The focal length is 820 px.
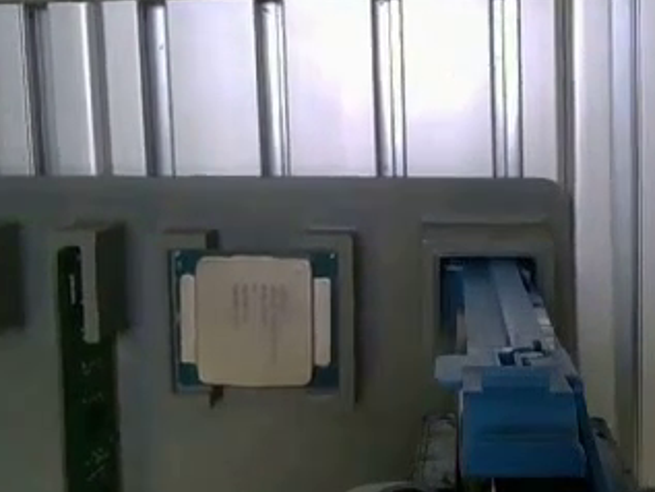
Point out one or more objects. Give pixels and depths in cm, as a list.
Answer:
- disk [519, 397]: 12.9 cm

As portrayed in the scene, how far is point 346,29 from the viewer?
0.885 feet

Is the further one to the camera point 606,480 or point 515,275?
point 515,275

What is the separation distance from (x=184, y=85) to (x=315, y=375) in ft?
0.35

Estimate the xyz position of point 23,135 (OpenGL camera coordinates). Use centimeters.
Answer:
(-10.2, 3.8, -29.2)

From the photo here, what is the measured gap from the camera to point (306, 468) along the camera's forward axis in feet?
0.95

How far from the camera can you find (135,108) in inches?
11.19

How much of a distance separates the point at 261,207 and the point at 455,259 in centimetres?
7.2

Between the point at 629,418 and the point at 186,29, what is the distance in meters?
0.20

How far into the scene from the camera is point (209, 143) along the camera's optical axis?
28.2 cm

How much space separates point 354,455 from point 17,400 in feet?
0.38

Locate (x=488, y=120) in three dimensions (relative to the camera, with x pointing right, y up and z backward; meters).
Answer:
(0.054, 0.042, -0.267)

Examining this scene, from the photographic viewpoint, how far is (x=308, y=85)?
0.27 metres

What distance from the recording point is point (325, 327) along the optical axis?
10.48 inches

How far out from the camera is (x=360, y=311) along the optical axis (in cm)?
27.6

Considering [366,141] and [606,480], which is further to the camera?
[366,141]

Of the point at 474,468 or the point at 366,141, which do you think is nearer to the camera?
the point at 474,468

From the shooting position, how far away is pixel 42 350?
0.29 meters
